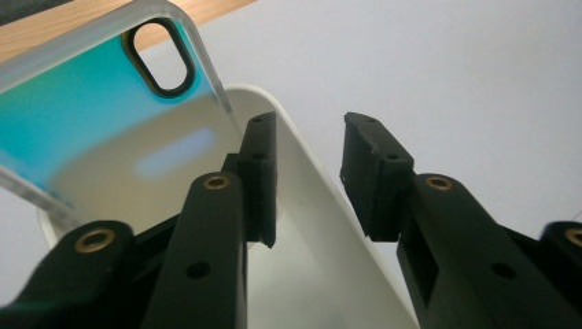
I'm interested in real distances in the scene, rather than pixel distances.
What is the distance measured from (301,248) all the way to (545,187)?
0.199m

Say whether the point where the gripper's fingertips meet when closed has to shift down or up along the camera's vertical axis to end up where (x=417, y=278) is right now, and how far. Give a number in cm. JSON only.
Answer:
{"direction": "down", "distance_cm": 3.3}

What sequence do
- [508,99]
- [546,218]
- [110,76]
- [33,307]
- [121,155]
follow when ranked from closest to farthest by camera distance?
[33,307]
[110,76]
[121,155]
[546,218]
[508,99]

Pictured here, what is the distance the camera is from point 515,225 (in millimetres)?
219

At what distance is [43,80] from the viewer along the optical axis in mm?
79

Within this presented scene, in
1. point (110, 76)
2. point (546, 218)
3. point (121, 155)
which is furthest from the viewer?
point (546, 218)

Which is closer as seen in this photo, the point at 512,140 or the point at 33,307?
the point at 33,307

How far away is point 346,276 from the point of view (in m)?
0.187

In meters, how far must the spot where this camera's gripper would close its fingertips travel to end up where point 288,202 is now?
0.095

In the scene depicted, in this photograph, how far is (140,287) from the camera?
0.064 m

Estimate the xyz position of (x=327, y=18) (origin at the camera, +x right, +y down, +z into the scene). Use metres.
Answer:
(0.032, -0.131, 0.265)

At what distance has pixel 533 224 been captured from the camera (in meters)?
0.220

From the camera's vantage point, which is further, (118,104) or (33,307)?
(118,104)

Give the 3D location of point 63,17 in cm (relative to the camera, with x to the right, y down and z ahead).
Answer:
(-20.0, -13.0, 26.1)

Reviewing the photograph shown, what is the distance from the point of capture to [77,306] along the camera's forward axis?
0.049m

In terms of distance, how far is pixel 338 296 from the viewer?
0.619ft

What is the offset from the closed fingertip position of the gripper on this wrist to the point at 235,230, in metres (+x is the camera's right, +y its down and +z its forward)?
(-0.017, 0.019, -0.044)

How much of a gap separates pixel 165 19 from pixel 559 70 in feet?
1.114

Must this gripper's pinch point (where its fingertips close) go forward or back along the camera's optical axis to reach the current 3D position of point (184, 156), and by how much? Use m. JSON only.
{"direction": "forward", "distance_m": 0.026}

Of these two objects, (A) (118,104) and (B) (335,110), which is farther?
(B) (335,110)

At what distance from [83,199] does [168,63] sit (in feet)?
0.501

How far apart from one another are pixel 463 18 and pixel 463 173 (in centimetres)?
15.8

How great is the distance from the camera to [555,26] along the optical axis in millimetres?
289

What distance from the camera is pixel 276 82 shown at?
0.783 feet

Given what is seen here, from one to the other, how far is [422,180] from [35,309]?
0.284 ft

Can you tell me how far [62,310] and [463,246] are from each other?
0.073 metres

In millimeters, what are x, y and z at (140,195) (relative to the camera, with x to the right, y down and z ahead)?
(-67, 14, 133)
